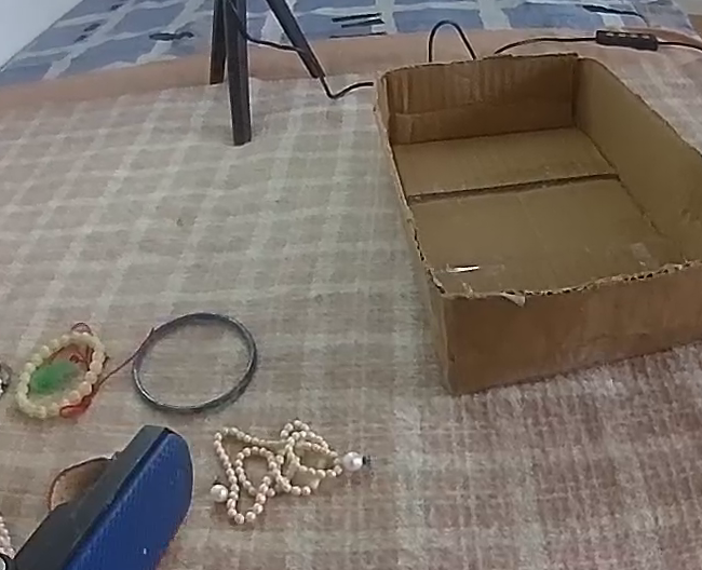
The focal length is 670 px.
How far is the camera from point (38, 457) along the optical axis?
0.318 meters

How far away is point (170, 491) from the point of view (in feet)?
0.344

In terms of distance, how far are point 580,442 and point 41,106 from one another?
25.32 inches

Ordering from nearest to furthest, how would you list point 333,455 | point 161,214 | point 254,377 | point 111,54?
point 333,455
point 254,377
point 161,214
point 111,54

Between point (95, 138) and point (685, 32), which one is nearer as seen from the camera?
point (95, 138)

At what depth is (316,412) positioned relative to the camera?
0.324 meters

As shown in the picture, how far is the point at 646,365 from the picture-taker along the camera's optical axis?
12.55 inches

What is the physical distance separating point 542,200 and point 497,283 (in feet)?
0.310

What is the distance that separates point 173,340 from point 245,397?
6.5 cm

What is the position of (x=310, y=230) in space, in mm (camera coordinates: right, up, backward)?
(-27, 35, -438)

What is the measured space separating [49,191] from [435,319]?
1.240ft

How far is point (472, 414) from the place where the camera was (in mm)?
312

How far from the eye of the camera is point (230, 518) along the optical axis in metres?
0.283

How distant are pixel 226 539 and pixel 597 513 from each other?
161mm

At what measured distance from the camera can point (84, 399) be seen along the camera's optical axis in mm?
345

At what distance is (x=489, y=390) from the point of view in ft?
1.050

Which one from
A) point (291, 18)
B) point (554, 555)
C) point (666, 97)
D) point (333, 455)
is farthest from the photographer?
point (291, 18)

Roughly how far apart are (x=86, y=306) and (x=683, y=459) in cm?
35.2

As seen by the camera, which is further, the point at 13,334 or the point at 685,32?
the point at 685,32

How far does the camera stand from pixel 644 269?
35.7 centimetres

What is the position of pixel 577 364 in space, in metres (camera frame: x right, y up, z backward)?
(0.110, -0.040, -0.313)

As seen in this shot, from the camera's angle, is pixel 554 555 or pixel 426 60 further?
pixel 426 60

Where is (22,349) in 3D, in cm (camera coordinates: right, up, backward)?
(-20.7, -4.2, -38.0)
